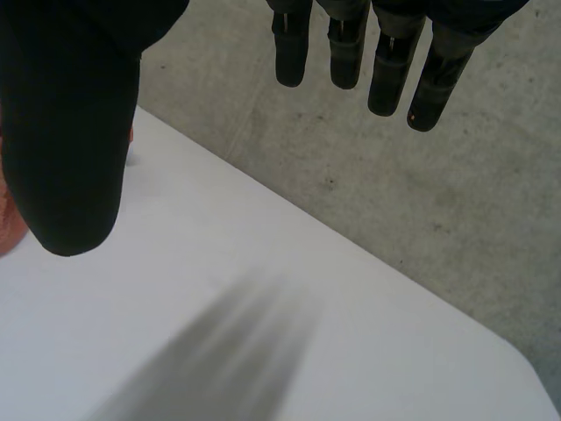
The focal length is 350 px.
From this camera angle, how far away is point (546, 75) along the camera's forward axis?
503 mm

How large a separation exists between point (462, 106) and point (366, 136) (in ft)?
0.51

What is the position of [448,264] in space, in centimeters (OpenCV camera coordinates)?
(30.3, 10.1, 60.9)

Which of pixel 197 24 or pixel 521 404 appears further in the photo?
pixel 197 24

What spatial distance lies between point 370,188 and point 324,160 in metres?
0.10

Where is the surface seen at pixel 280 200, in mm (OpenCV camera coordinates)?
(7, -14, 663)

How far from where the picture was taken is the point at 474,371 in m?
0.48

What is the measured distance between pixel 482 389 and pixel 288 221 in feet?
1.19

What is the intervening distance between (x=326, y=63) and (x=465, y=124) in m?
0.25

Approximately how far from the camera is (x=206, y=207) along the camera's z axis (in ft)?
1.68

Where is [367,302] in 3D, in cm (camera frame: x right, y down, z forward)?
(13.3, 13.9, 50.6)

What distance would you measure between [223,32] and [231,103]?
13.4 centimetres

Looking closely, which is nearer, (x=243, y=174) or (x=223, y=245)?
(x=223, y=245)

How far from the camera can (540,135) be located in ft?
1.71

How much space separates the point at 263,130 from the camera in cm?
67.1

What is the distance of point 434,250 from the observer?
0.61 meters

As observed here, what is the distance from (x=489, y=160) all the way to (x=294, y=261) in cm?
35.5

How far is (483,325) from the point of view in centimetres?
61.0

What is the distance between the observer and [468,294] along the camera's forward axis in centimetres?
60.8

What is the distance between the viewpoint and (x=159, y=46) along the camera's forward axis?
0.71 metres
